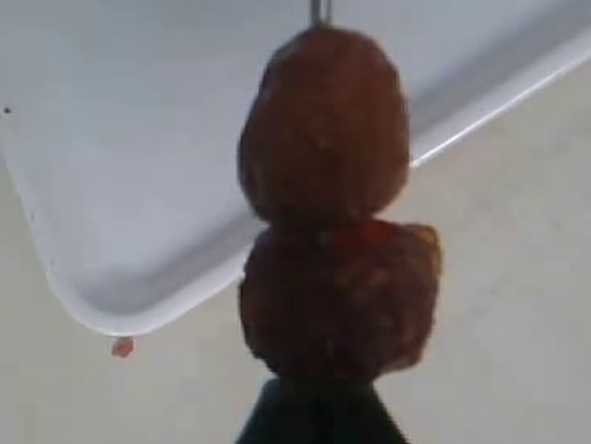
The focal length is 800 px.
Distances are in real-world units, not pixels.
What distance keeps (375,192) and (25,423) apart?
0.618ft

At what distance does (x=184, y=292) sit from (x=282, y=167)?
0.142 meters

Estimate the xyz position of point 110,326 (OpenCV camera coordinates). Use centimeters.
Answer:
(-5.5, 3.1, 24.1)

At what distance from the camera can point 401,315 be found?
10.1cm

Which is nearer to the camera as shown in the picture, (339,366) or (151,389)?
(339,366)

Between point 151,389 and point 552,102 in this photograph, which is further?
point 151,389

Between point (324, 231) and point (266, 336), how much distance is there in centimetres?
1.5

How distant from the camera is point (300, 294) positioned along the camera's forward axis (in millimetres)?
100

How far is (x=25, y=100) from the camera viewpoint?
0.278 metres

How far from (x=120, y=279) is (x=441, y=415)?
10.6 cm

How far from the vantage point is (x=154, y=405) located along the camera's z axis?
0.775 feet

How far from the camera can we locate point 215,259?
23.8cm

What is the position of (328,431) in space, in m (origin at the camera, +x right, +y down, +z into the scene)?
(0.004, 0.026, 0.102)

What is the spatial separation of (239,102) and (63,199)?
2.65 inches

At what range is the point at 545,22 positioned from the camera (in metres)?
0.214

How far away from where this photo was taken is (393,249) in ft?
0.337

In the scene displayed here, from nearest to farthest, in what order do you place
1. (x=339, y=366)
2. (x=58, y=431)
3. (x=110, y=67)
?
1. (x=339, y=366)
2. (x=58, y=431)
3. (x=110, y=67)

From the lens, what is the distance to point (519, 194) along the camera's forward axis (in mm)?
209

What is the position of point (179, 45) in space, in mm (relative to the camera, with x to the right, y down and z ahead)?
(-37, -57, 259)

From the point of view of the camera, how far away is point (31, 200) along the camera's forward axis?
26.6 centimetres

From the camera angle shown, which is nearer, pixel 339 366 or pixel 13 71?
pixel 339 366

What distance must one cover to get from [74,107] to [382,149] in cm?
19.0

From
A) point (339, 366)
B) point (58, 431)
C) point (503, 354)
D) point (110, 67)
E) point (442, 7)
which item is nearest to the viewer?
point (339, 366)
